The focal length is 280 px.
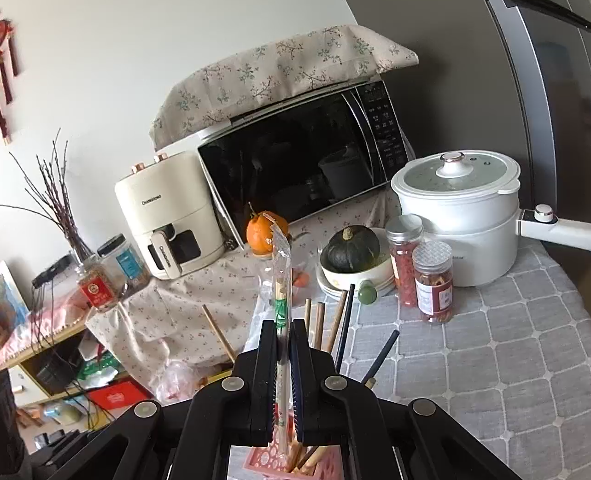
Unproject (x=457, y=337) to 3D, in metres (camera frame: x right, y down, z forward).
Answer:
(0.238, 0.138, 0.347)

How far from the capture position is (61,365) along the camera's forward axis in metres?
0.662

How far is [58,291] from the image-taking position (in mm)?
781

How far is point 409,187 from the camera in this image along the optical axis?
0.421 meters

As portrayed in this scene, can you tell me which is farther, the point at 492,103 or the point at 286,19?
the point at 286,19

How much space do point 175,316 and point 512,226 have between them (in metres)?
0.765

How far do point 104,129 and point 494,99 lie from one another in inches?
43.02

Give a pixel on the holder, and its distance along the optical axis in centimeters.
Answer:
[297, 468], 19.9 centimeters

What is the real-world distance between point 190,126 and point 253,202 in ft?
0.692

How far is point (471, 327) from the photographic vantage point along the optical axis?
0.349 metres

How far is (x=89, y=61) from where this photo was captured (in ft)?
2.068

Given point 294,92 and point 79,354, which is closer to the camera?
point 294,92

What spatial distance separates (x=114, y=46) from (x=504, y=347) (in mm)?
1244

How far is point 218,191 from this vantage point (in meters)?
0.575

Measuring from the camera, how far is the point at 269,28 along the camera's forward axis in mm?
734

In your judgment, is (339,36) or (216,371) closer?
(339,36)

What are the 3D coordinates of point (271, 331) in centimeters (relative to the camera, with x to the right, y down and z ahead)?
(-1.0, 3.6, 10.8)

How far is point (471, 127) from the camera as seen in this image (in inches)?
22.48
